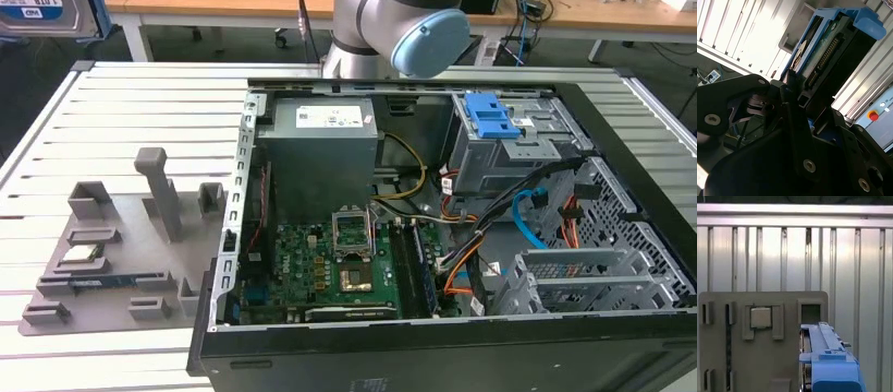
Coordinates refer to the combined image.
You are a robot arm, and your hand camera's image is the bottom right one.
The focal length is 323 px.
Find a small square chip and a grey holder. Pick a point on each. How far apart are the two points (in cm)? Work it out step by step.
Small square chip: pixel (761, 317), depth ≈ 50.8 cm
Grey holder: pixel (763, 341), depth ≈ 51.7 cm
Difference in the image plane ≈ 3.8 cm
Depth difference = 51.7 - 50.8 = 0.9 cm
Straight-line distance = sqrt(difference in the image plane^2 + depth difference^2) = sqrt(3.8^2 + 0.9^2) = 3.9 cm
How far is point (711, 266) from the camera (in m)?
0.526
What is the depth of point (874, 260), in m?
0.524
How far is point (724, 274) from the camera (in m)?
0.524
